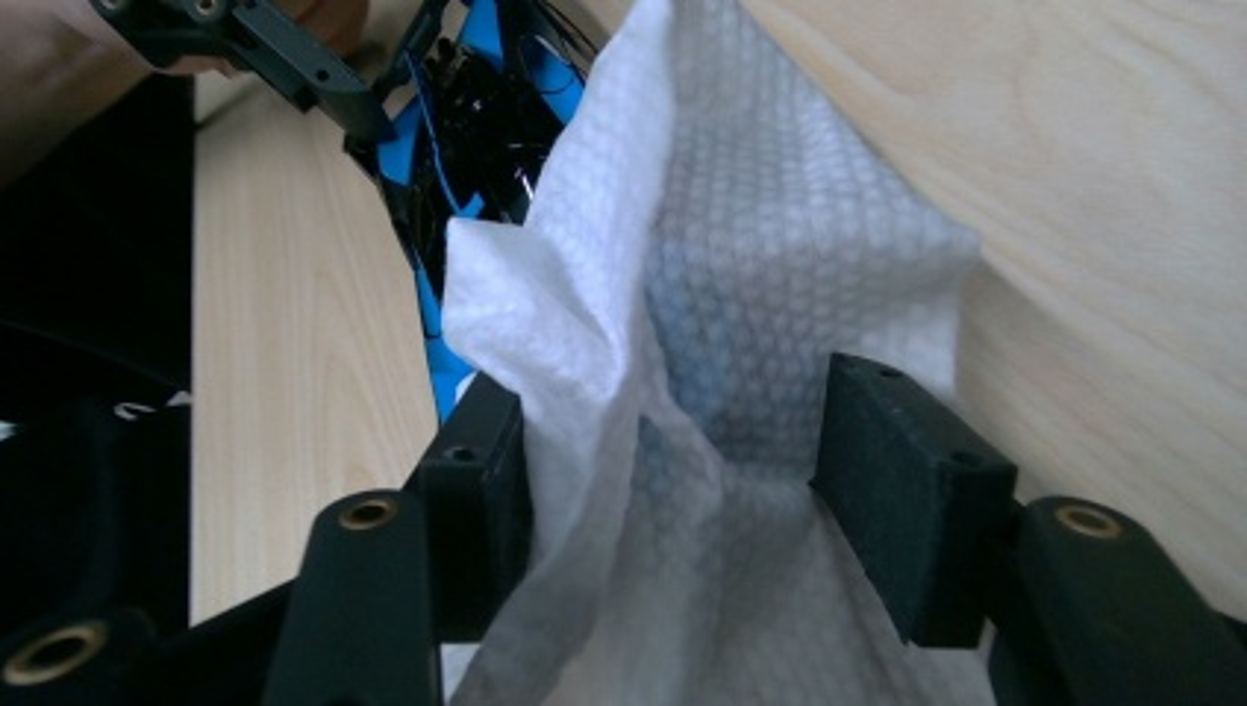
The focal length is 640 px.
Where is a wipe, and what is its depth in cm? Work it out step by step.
Pixel: (730, 251)
Endpoints: (475, 362), (955, 346)
Size in the image = sqrt((955 - 475)^2 + (362 - 346)^2) = 480 px
Physical size ≈ 6.9 cm
Distance = focal length * physical size / size in the image = 640 * 6.9 / 480 = 9.2 cm
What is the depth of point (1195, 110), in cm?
10.3
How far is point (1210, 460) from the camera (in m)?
0.085
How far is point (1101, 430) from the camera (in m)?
0.093
